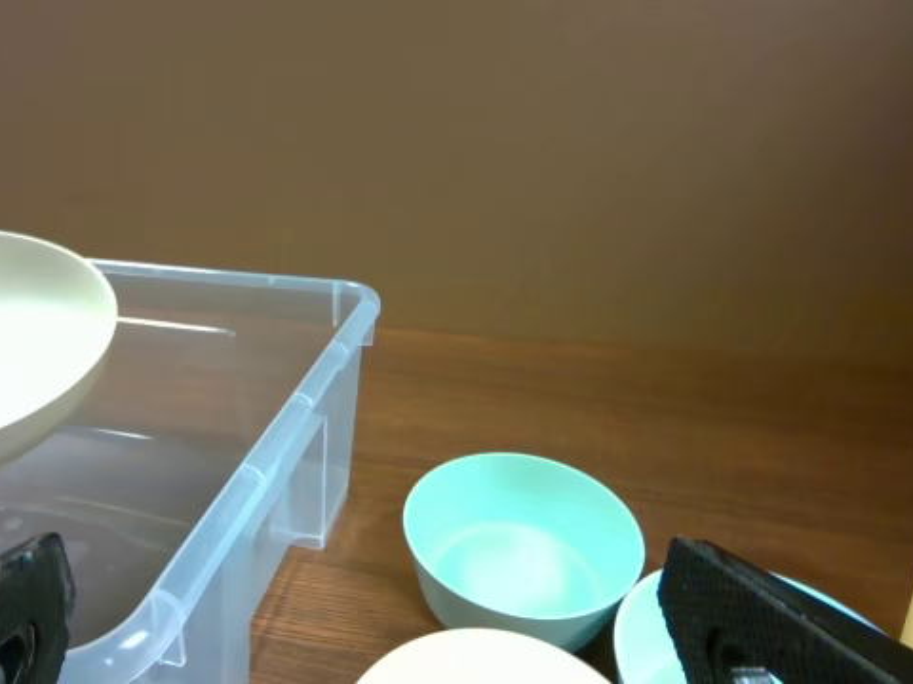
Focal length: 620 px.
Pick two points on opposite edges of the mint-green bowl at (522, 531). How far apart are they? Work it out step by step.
Actual span ≈ 11.5 cm
Edge pixels: (403, 526), (641, 568)
Span in the image = √((641 − 403)² + (568 − 526)²) = 242 px
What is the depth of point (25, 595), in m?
0.081
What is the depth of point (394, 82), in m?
0.543
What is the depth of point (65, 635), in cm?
9.3
